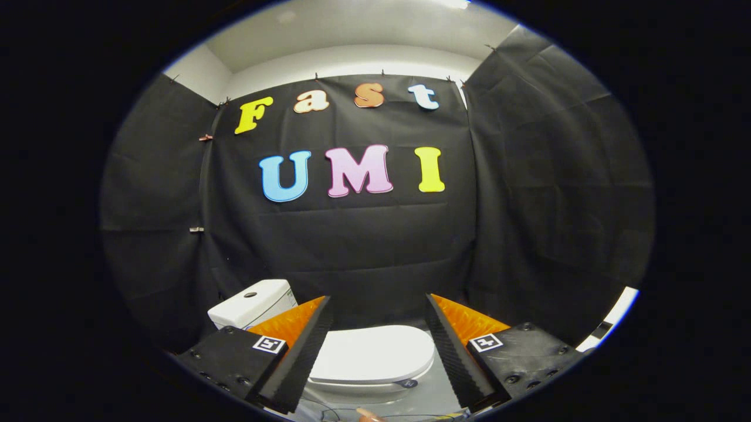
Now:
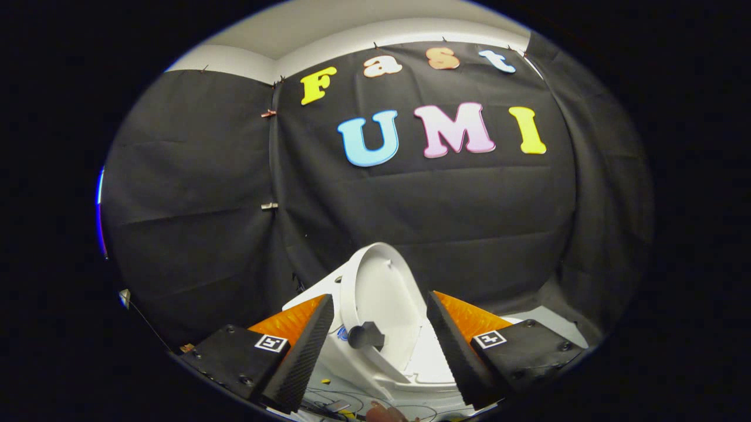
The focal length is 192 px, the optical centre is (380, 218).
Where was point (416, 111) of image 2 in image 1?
[327, 153]
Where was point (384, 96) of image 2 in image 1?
[304, 135]
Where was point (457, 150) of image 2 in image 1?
[358, 191]
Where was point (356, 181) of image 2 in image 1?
[269, 215]
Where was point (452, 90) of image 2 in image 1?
[365, 131]
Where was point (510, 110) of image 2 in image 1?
[416, 151]
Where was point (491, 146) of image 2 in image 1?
[389, 187]
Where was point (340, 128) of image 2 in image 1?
[261, 163]
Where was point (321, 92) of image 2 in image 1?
[253, 124]
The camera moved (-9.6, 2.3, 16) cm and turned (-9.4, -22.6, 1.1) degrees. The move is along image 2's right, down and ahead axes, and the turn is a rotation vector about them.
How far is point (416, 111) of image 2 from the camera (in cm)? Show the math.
Match in image 1: (327, 153)
Lens distortion: too large to triangulate
Depth: about 84.0 cm
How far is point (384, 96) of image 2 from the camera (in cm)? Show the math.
Match in image 1: (304, 135)
Lens distortion: too large to triangulate
Depth: about 87.4 cm
